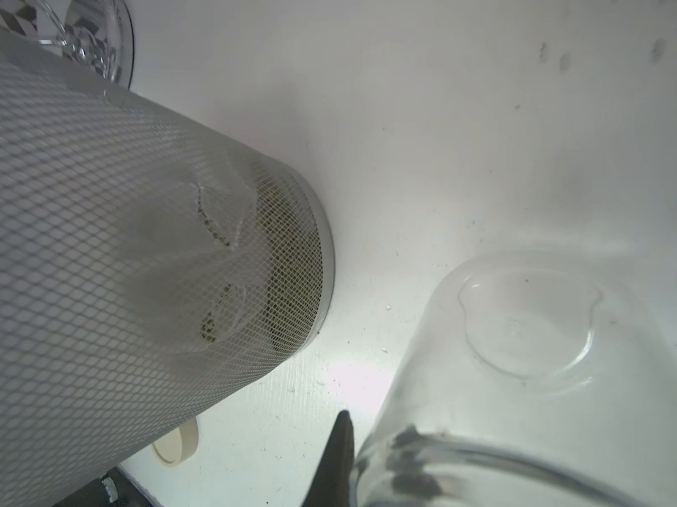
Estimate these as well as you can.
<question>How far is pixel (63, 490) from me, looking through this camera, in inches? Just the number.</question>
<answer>4.5</answer>
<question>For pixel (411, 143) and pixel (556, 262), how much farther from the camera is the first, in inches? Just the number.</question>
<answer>1.9</answer>
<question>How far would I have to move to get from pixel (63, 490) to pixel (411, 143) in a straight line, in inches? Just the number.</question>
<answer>9.8</answer>
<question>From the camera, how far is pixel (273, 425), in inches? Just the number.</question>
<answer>11.1</answer>
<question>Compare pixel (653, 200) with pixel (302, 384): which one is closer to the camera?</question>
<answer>pixel (653, 200)</answer>
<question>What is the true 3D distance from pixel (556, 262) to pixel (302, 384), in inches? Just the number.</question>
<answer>8.7</answer>
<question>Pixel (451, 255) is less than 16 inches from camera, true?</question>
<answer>Yep.</answer>
